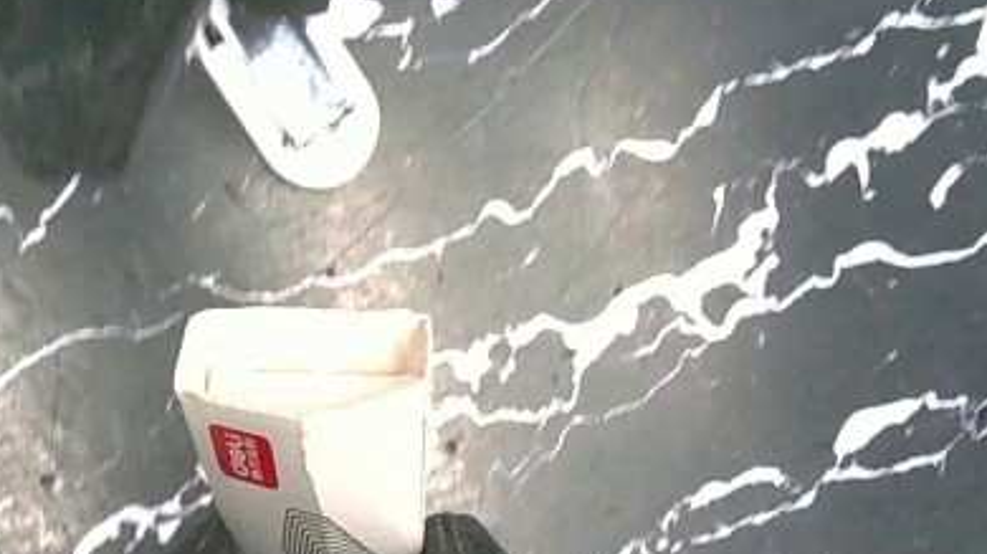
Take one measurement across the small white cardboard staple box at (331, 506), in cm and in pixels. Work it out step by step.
True span ≈ 2.7 cm
Edge pixels: (217, 503), (424, 509)
Apparent span = √((424 − 217)² + (509 − 503)²) = 207 px
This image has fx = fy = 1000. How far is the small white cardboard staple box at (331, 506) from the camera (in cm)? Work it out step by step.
Distance = focal length × true span / apparent span = 1000 × 2.7 / 207 = 13.0 cm
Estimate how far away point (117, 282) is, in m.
0.23
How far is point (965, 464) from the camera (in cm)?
26.6
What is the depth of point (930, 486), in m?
0.27
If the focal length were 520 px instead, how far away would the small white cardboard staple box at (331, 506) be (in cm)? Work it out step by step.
Distance = focal length × true span / apparent span = 520 × 2.7 / 207 = 6.8 cm
